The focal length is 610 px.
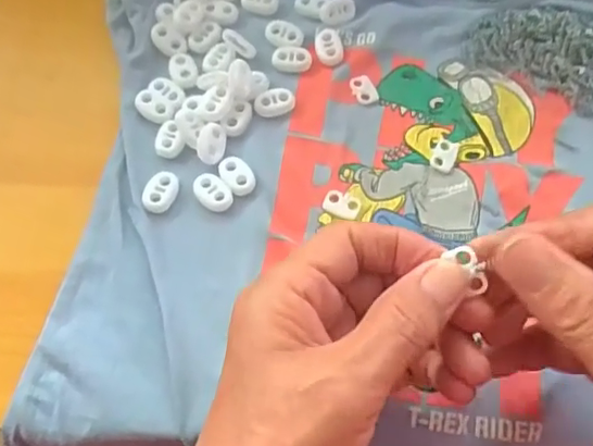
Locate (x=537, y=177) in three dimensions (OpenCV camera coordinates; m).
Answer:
(0.124, -0.023, 0.313)

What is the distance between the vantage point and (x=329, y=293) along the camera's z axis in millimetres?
218

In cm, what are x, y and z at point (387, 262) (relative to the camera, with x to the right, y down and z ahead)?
(3.4, 1.5, 22.6)

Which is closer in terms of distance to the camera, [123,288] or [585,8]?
[123,288]

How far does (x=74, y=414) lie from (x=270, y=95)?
186 mm

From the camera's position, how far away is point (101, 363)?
27.4cm

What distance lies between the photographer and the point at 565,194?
0.306 meters

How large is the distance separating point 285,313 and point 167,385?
0.306 ft

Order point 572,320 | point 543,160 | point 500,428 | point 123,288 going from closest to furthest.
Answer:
point 572,320, point 500,428, point 123,288, point 543,160

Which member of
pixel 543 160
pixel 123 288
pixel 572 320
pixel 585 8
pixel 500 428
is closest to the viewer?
pixel 572 320

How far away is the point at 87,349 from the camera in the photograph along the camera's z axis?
0.906 feet

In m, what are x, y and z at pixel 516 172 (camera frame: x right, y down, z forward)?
(0.114, -0.026, 0.314)

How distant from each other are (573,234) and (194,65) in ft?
0.731

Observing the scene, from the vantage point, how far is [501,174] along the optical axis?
12.36 inches

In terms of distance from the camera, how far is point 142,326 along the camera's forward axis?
27.9 centimetres

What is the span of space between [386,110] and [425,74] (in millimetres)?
34

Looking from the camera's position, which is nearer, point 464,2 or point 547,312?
point 547,312

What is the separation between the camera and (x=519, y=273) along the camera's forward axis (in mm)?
202

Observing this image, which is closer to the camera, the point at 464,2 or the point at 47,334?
the point at 47,334

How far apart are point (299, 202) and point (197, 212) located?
5.2 cm

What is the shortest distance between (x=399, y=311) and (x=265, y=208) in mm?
125

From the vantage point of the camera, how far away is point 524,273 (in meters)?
0.201

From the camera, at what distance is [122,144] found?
1.046 ft
